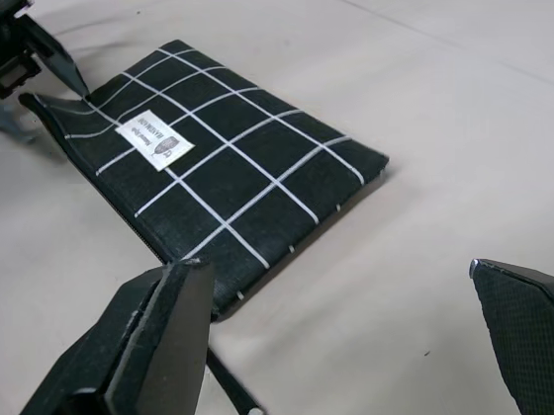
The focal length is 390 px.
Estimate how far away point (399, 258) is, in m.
0.202
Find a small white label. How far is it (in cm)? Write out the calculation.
Pixel: (149, 134)
Opposite edges: (140, 153), (167, 125)
Span in the image = sqrt((167 - 140)**2 + (153 - 125)**2) = 39 px
Actual span ~ 2.6 cm
Depth = focal length * actual span / span in the image = 390 * 2.6 / 39 = 26.0 cm
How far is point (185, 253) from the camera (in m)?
0.196
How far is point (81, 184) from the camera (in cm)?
25.5
